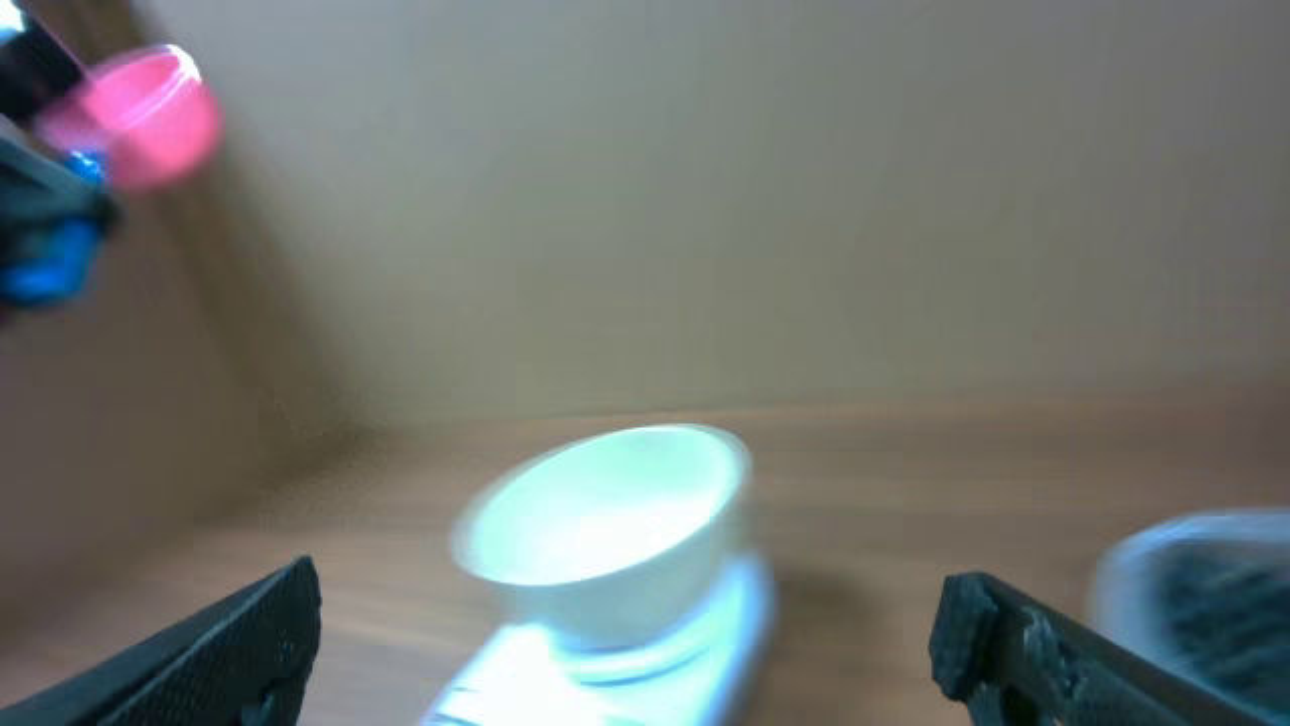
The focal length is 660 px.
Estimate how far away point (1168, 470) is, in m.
0.404
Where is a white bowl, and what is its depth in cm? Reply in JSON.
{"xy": [597, 537], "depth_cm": 45.3}
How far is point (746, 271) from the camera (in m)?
0.654
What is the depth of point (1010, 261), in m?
0.539
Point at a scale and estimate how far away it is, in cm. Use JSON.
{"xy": [670, 682], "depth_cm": 34.1}
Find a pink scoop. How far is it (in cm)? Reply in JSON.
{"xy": [142, 117], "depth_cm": 29.1}
